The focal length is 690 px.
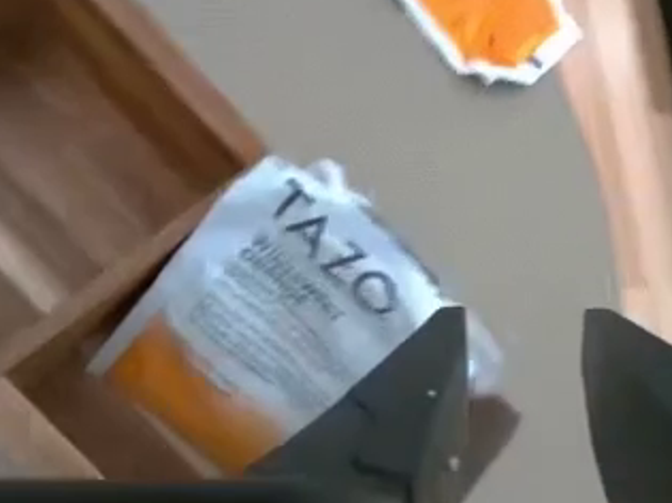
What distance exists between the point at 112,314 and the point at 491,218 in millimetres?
129

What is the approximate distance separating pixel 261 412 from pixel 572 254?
135 mm

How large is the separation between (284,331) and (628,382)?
0.09 m

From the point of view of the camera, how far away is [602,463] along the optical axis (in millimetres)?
92

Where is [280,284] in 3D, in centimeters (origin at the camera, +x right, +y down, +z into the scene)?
(-1.1, 0.7, 15.1)

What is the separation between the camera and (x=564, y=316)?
237 mm

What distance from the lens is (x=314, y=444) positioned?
65 mm

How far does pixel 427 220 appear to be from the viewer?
9.06 inches

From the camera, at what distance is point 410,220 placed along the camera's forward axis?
228mm

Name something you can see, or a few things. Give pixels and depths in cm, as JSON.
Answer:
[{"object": "orange-and-white tea packet", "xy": [272, 312], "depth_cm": 15.4}]

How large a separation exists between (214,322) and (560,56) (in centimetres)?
18.6

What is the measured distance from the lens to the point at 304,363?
0.16 meters

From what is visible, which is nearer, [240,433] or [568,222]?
[240,433]

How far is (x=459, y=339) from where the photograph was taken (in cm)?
9.0

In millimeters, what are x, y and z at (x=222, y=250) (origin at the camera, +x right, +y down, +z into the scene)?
(-23, 0, 154)

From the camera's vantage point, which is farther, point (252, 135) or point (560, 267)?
point (560, 267)

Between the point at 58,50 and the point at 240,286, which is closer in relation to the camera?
the point at 240,286

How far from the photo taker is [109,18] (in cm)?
16.5
